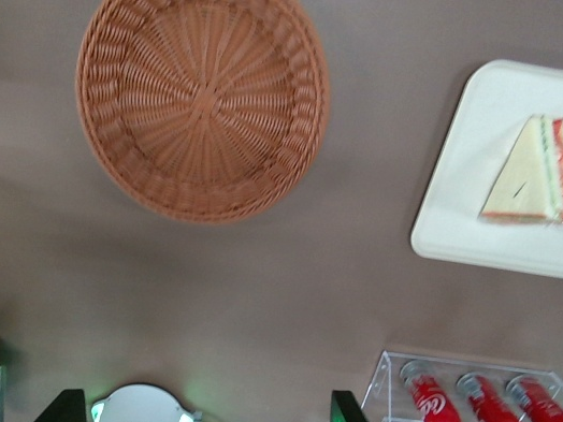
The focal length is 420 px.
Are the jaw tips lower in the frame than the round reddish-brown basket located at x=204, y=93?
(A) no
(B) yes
(B)
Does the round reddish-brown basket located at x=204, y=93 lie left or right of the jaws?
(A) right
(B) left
(B)
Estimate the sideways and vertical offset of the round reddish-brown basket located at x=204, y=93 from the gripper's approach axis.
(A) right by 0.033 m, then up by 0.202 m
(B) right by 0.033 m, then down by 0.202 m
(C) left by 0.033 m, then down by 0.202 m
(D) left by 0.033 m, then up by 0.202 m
(D)
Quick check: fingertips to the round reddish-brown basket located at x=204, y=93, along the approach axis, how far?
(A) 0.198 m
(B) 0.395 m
(B)
